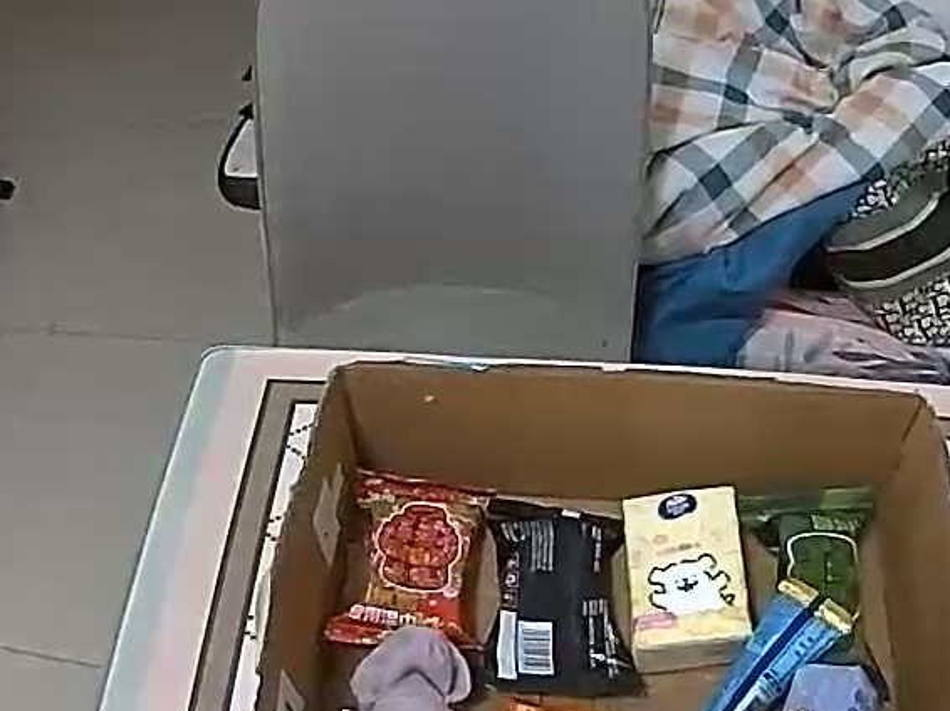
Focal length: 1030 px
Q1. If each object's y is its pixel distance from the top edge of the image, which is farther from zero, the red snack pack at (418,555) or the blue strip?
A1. The blue strip

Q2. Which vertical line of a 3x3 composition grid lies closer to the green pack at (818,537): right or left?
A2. Right

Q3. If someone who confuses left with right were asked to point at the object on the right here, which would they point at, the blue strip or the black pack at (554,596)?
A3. The black pack

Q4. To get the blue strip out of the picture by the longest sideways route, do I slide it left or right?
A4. Left

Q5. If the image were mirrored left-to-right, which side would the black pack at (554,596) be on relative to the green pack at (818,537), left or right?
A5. Right

